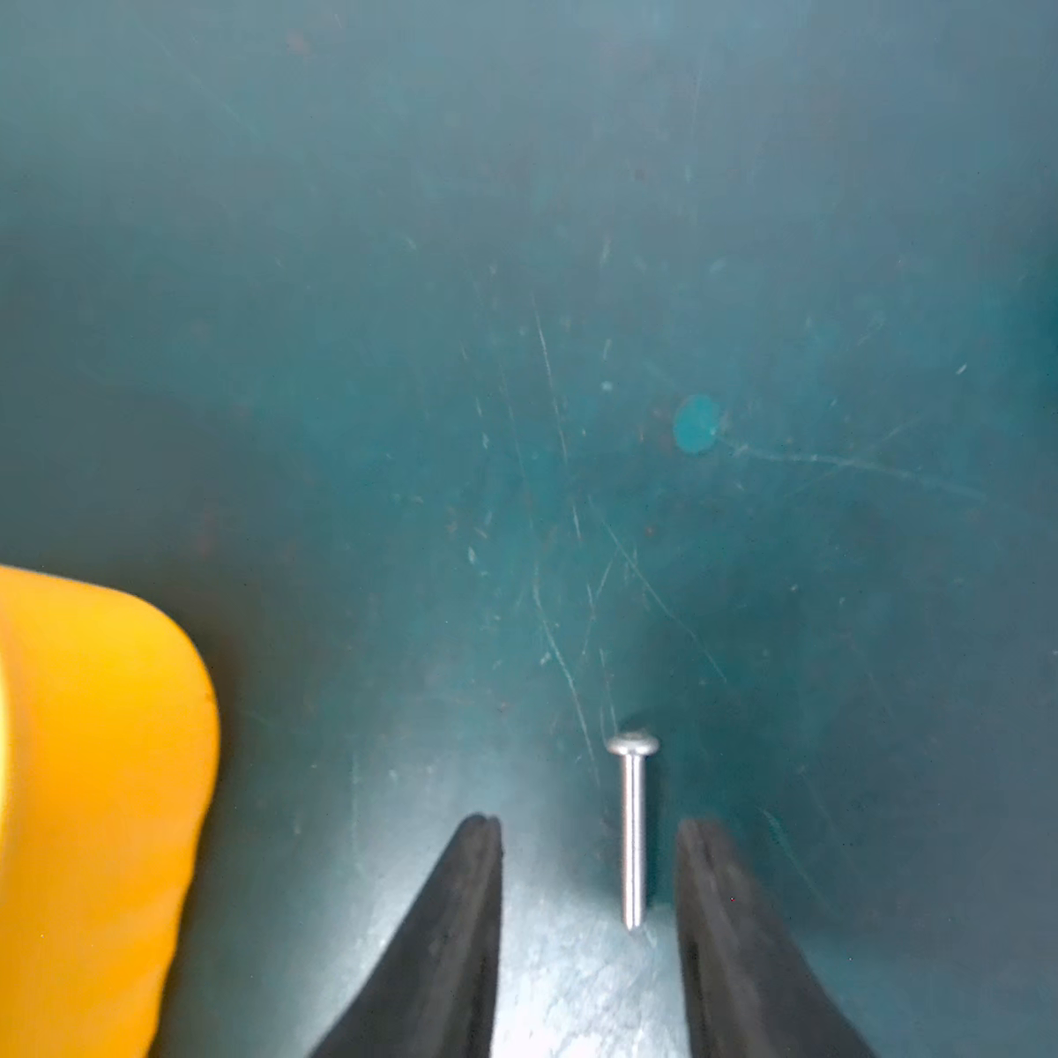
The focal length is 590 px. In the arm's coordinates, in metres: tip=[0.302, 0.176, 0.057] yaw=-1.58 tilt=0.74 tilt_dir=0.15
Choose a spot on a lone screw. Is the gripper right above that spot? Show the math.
Lone screw: pixel (633, 826)
Spot straight below the gripper: (593, 808)
Offset right in the image ~ 0.010 m
Offset up in the image ~ -0.003 m
Image right, in the arm's axes = (cos(yaw), sin(yaw)) = (cos(-1.58), sin(-1.58)) = (-0.009, -1.000)
Image up, in the arm's axes = (-sin(yaw), cos(yaw)) = (1.000, -0.009)
Move = offset right * image right + offset up * image up = 0.010 * (-0.009, -1.000) + (-0.003) * (1.000, -0.009) = (-0.003, -0.010) m
Target = tip + move = (0.302, 0.176) + (-0.003, -0.010) = (0.299, 0.166) m
Length of the move = sqrt((-0.003)**2 + (-0.010)**2) = 0.010 m
Lined up (within 0.02 m)? 0.010 < 0.02, so yes
